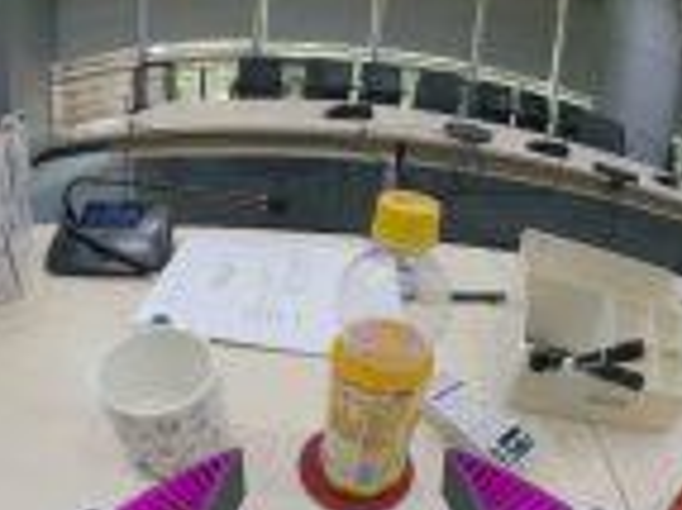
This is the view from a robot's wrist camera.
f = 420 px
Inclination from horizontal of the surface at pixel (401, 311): 71 deg
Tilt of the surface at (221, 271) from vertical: 86 deg
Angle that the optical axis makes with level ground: 27 deg
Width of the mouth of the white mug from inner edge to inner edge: 8.8 centimeters
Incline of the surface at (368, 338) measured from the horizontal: 86 deg
